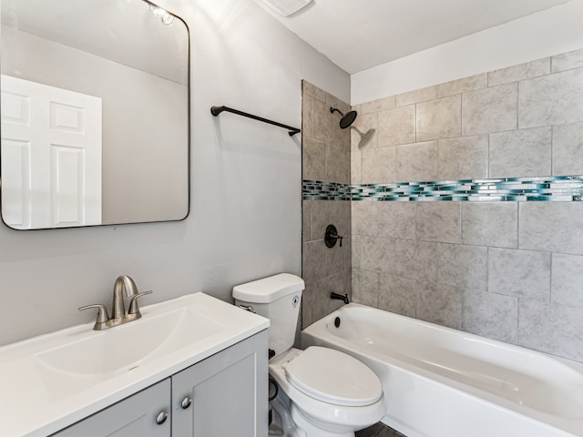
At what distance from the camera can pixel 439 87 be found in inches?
80.9

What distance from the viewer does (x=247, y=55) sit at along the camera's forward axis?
1573 mm

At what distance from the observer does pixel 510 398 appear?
1657 mm

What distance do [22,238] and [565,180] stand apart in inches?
102

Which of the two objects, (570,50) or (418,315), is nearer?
(570,50)

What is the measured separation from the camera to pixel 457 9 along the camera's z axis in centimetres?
166

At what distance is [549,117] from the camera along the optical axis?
1.66m

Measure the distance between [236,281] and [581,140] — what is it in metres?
2.12

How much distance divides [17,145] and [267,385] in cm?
120

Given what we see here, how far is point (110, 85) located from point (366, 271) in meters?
2.19

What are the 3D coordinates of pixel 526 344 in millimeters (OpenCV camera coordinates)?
(1505, 806, 1768)

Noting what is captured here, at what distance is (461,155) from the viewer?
6.45 ft

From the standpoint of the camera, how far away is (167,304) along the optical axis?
1.22 metres

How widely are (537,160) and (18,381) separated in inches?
101

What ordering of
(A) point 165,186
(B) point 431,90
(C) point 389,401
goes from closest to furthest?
(A) point 165,186
(C) point 389,401
(B) point 431,90

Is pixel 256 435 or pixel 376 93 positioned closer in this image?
pixel 256 435

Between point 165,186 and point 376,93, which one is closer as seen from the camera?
point 165,186

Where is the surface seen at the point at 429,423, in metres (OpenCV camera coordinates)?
(0.73, 1.09, 1.47)

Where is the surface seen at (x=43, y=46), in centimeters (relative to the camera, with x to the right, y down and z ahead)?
(-83, -57, 92)

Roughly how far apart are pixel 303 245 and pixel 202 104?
3.66ft

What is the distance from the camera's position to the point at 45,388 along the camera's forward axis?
74 centimetres

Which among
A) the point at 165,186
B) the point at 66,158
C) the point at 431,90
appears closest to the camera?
the point at 66,158

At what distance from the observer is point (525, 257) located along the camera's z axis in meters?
1.76
